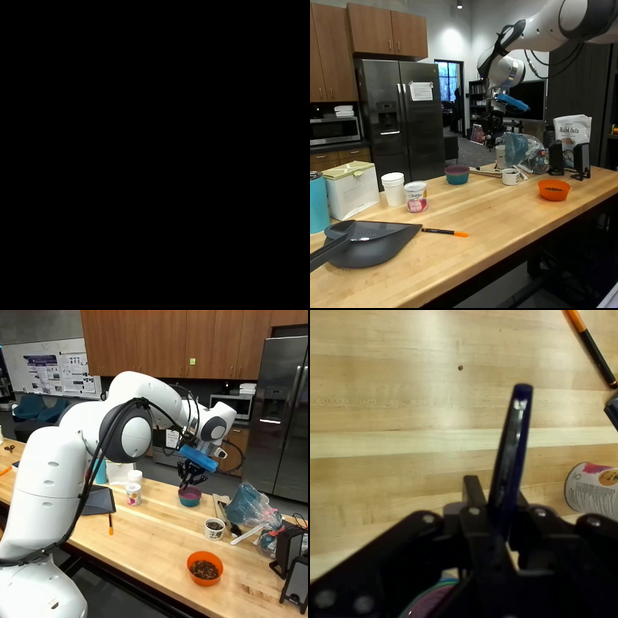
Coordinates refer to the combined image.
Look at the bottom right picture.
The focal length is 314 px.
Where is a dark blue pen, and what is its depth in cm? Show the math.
Location: (511, 442)
Opposite edges: (496, 457), (524, 462)
Size in the image = sqrt((524 - 496)^2 + (462 - 457)^2) = 28 px
Real size: about 1.1 cm
Depth = focal length * real size / size in the image = 314 * 1.1 / 28 = 12.3 cm
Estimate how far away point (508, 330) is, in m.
0.389
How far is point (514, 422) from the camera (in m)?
0.129
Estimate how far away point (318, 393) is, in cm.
31.9
